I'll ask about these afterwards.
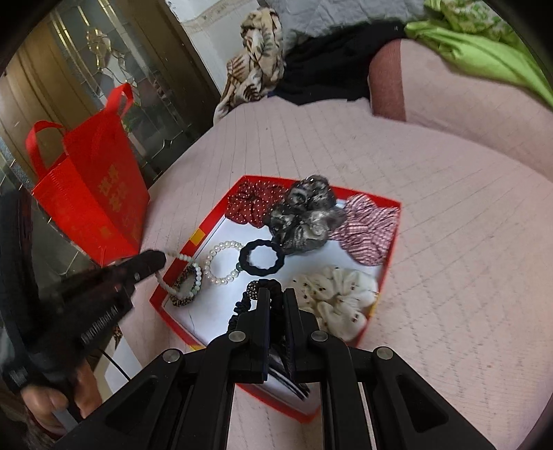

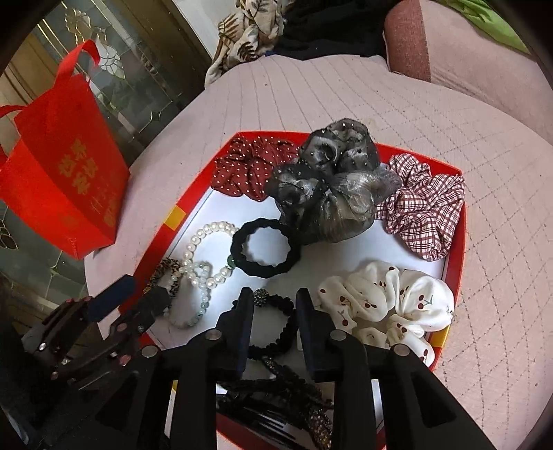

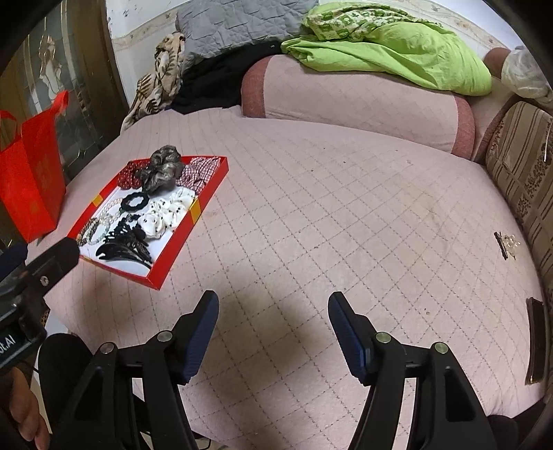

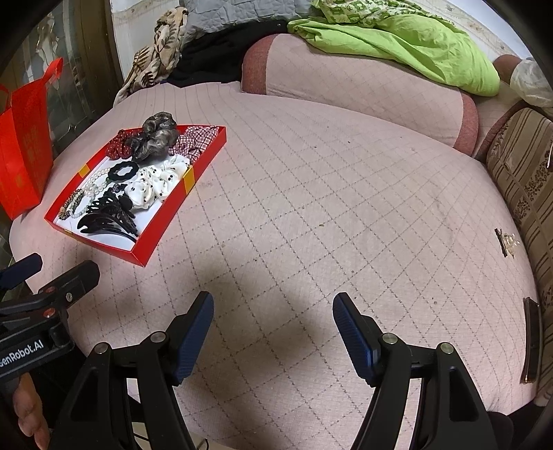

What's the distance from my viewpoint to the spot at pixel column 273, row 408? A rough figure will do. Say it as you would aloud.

One hundred thirty-three millimetres.

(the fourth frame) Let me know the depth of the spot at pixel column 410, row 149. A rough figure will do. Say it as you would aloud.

Three hundred sixty-nine millimetres.

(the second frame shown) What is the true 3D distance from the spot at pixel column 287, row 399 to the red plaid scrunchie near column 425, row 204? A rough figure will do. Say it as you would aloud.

One hundred fifty-six millimetres.

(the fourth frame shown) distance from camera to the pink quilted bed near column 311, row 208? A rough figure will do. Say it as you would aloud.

Two hundred fifty-nine millimetres.

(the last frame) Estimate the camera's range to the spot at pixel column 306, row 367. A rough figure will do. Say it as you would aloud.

One hundred fifty-three millimetres.

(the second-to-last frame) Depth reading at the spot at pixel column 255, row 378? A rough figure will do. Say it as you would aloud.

One hundred seventy millimetres.

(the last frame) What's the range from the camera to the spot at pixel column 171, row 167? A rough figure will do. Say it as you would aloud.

Two hundred thirty-five millimetres.

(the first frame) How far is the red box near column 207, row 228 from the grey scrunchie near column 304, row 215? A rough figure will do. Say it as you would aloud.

One hundred sixty-nine millimetres.

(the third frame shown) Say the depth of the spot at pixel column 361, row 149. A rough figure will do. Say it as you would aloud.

Four hundred twenty-one millimetres.

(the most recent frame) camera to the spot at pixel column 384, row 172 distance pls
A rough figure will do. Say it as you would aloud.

Three hundred twelve millimetres.

